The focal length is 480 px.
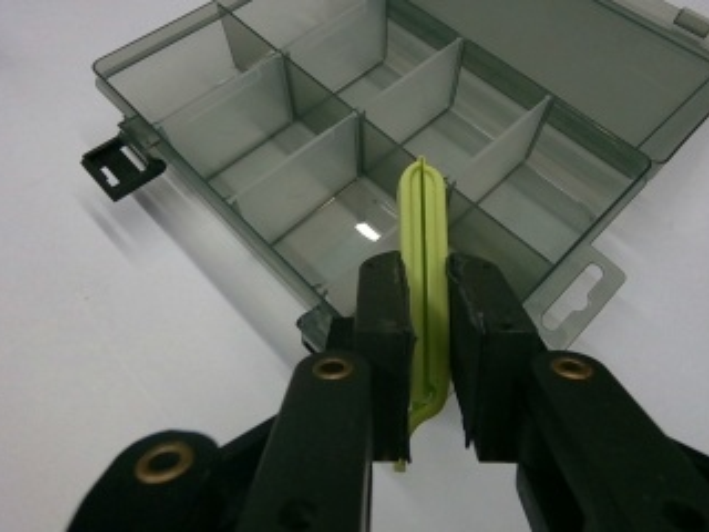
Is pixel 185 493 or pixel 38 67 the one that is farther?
pixel 38 67

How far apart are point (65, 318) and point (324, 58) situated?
160 mm

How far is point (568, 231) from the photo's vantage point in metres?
0.209

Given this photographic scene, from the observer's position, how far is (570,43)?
26.2 centimetres

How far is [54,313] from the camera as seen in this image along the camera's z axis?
202mm

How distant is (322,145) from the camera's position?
189 millimetres

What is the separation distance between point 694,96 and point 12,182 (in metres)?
0.342

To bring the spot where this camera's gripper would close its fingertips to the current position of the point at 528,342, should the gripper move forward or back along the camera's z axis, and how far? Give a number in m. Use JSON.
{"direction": "back", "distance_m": 0.041}

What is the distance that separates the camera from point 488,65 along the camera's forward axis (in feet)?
0.686

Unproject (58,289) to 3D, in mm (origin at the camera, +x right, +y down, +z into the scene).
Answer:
(-122, 10, 207)

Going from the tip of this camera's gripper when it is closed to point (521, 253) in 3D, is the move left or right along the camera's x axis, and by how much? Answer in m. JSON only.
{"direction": "right", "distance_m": 0.043}

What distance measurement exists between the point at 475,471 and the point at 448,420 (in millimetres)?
19

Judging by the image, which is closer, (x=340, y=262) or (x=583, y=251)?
(x=583, y=251)

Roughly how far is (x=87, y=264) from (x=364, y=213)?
0.121 metres

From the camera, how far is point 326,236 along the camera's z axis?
21.4 centimetres

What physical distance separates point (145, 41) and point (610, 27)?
0.810 ft

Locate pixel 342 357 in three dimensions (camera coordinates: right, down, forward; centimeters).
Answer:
(-0.2, 1.3, 7.1)

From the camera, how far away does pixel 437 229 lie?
8.7cm

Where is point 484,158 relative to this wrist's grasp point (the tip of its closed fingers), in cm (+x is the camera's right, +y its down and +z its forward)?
(3.4, -4.8, 7.1)

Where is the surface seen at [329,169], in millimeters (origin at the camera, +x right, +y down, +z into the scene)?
(-10, -41, 204)

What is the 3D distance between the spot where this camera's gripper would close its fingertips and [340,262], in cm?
9.9

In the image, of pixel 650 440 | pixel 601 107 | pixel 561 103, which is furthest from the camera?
pixel 601 107

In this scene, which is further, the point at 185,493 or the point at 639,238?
the point at 639,238

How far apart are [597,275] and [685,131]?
0.399 feet

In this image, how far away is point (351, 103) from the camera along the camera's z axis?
25.0 centimetres

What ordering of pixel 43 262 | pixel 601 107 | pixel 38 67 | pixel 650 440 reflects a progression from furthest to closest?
pixel 38 67 → pixel 601 107 → pixel 43 262 → pixel 650 440

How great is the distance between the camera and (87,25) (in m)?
0.284
